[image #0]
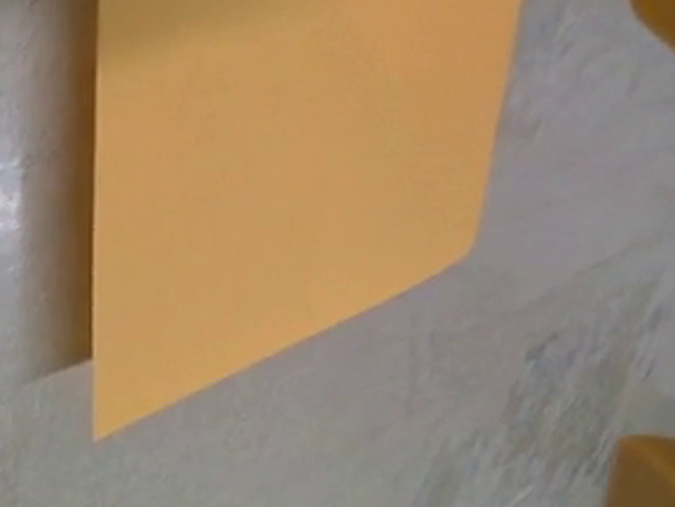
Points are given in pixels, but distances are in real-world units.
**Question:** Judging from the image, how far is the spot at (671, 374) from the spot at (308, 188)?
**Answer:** 0.267 metres

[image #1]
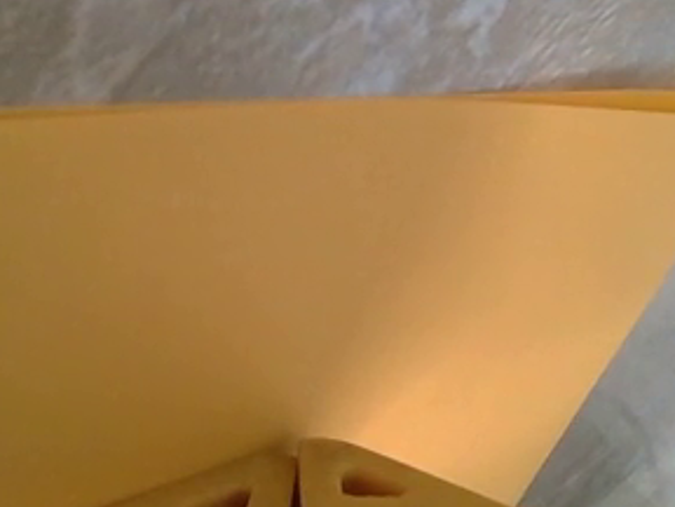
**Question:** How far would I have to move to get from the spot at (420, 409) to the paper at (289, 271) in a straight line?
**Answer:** 0.039 metres

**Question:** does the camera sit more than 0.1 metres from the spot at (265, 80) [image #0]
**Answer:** Yes

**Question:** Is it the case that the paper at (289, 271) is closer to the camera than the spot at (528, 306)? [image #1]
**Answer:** Yes

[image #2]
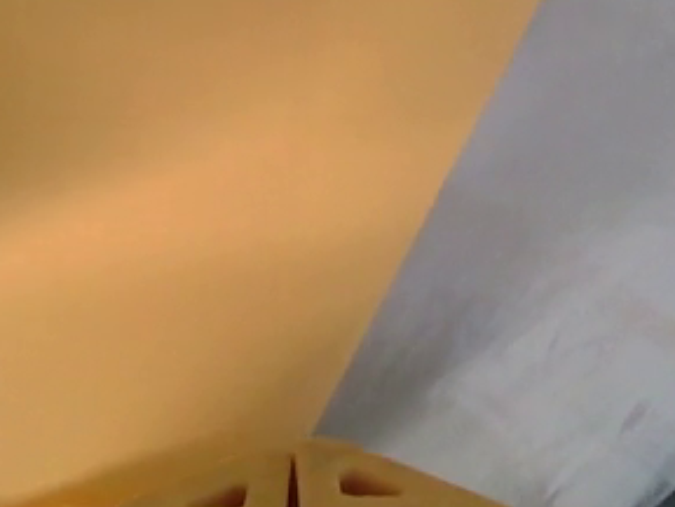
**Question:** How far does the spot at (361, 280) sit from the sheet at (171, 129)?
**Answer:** 0.064 metres

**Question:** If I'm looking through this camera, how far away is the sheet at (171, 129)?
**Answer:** 0.113 metres

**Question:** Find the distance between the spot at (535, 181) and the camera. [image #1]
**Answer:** 0.089 metres

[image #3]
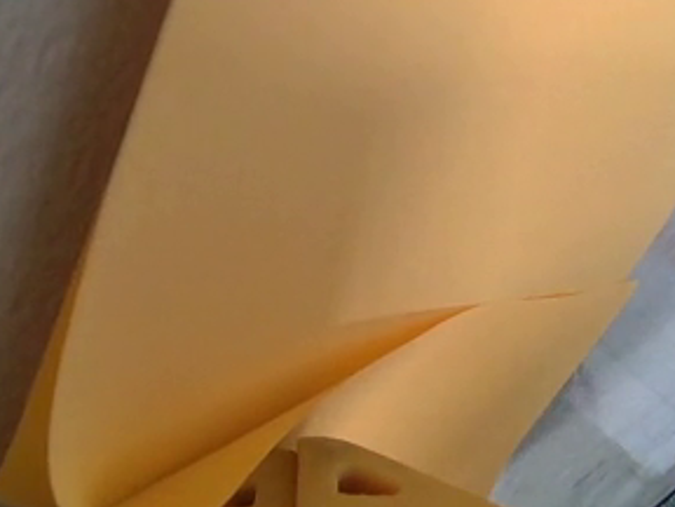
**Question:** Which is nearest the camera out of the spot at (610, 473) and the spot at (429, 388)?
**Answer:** The spot at (429, 388)

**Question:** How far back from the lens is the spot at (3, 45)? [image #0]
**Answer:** 0.102 metres

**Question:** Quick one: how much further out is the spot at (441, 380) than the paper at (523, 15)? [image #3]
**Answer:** 0.038 metres

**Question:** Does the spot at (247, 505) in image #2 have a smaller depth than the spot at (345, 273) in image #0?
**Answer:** Yes

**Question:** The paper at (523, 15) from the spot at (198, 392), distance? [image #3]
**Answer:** 0.040 metres

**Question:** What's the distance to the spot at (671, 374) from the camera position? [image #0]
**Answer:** 0.376 metres

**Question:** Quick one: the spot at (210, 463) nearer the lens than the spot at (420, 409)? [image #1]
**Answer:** Yes

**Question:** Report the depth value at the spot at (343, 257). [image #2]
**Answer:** 0.159 metres

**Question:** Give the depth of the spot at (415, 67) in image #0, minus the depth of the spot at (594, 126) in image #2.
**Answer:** -0.043 metres

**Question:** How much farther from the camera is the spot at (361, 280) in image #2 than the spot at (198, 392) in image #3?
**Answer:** 0.094 metres

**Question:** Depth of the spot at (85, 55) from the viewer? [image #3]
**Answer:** 0.044 metres

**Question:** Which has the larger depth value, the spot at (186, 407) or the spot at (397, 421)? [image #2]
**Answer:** The spot at (397, 421)

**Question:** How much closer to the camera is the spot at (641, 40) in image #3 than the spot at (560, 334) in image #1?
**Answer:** 0.029 metres

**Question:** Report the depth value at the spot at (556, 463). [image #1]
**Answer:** 0.161 metres

